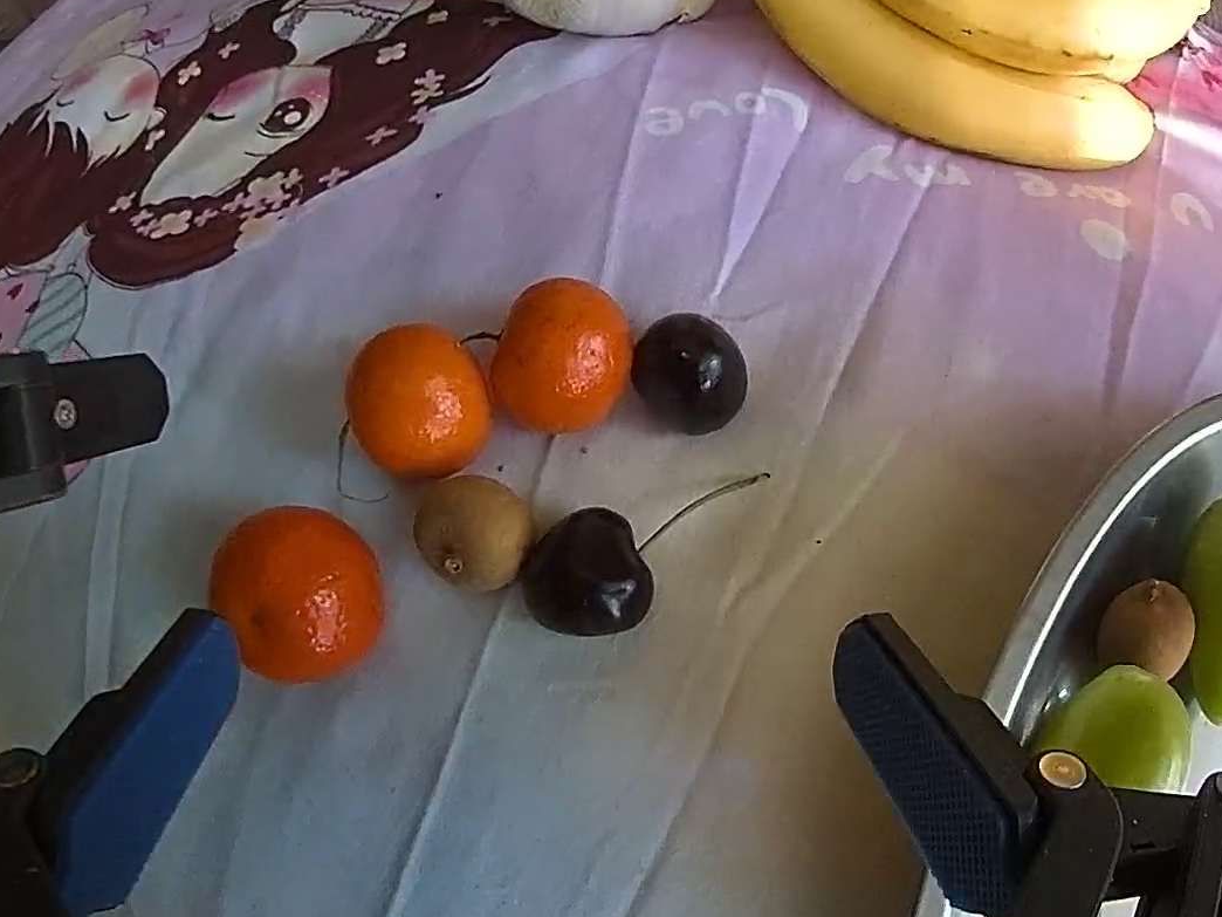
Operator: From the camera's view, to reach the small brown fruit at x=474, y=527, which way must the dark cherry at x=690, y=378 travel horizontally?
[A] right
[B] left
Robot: [B] left
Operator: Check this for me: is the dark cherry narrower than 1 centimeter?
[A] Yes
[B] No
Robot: [B] No
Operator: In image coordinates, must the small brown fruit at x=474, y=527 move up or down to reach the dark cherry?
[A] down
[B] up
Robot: [B] up
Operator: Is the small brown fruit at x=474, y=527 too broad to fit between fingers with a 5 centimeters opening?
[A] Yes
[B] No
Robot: [B] No
